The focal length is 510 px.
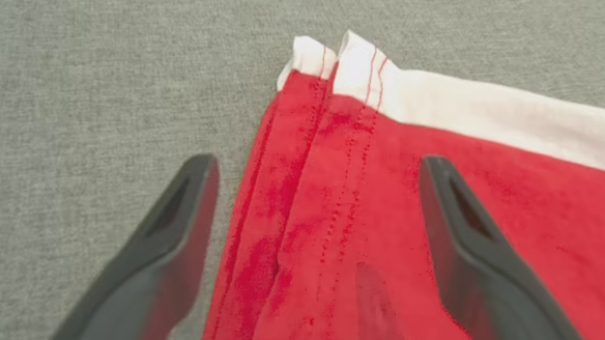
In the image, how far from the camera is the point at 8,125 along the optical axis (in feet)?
0.494

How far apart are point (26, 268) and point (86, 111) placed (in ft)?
0.173

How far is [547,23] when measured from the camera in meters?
0.227

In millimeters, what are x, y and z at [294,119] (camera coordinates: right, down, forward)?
(-2, -16, 163)

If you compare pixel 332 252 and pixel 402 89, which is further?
pixel 402 89

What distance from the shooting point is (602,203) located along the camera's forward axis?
0.518 ft

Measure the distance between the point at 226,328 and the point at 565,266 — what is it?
0.096 meters

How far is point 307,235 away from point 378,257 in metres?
0.020

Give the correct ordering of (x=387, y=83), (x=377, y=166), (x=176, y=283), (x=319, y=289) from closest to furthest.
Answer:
(x=176, y=283) → (x=319, y=289) → (x=377, y=166) → (x=387, y=83)

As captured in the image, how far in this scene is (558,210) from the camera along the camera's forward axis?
15.5 cm

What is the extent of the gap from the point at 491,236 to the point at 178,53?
131mm

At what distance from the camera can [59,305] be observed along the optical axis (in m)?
0.125

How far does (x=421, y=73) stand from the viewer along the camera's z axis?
0.185m

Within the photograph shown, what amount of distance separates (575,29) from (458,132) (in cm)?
10.9

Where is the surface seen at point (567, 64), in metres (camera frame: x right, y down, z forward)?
(0.113, -0.045, 0.211)

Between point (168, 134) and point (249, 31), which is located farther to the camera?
point (249, 31)

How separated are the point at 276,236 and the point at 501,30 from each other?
147mm

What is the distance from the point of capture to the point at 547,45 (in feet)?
0.712

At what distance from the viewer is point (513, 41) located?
21.5cm

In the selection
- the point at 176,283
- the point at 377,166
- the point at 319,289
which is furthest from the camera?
the point at 377,166

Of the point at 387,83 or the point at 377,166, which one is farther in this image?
the point at 387,83

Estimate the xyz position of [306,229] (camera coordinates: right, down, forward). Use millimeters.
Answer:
(1, 16, 140)

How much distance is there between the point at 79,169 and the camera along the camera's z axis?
14.6 cm
